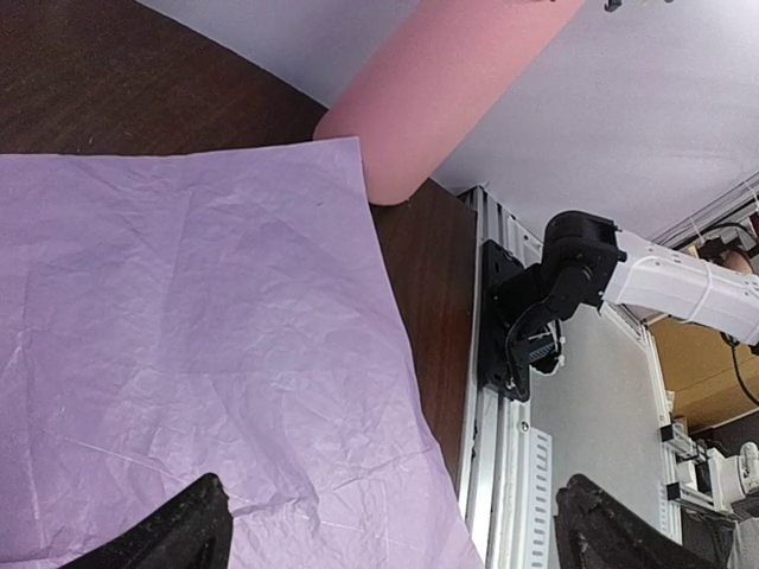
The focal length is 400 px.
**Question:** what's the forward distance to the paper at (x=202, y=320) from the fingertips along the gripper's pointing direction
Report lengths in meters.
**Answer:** 0.143 m

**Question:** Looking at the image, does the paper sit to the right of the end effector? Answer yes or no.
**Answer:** no

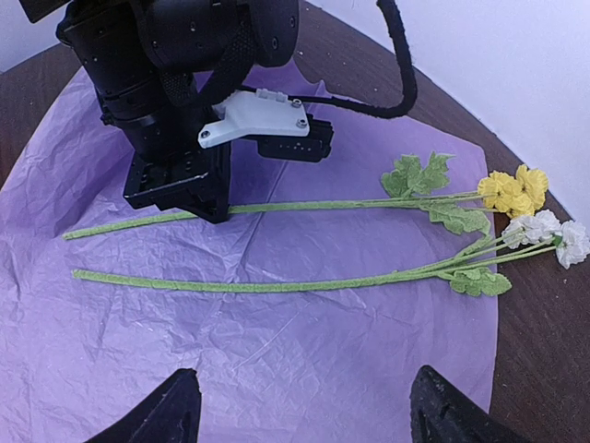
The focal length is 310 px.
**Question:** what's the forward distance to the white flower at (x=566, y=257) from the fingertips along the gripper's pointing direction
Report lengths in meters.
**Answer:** 0.194 m

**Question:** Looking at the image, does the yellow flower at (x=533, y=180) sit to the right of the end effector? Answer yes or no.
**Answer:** yes

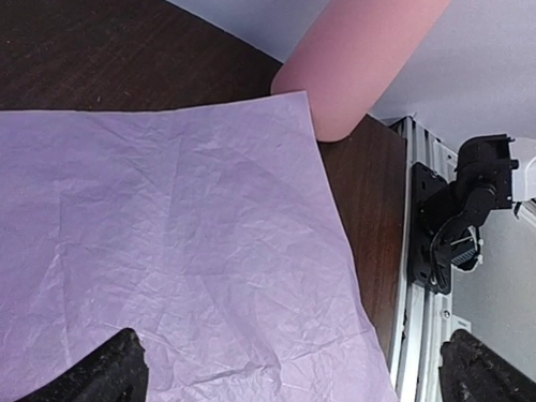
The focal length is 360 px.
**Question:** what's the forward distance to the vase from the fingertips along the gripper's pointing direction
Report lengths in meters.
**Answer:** 0.289 m

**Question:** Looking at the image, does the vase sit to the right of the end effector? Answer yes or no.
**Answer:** yes

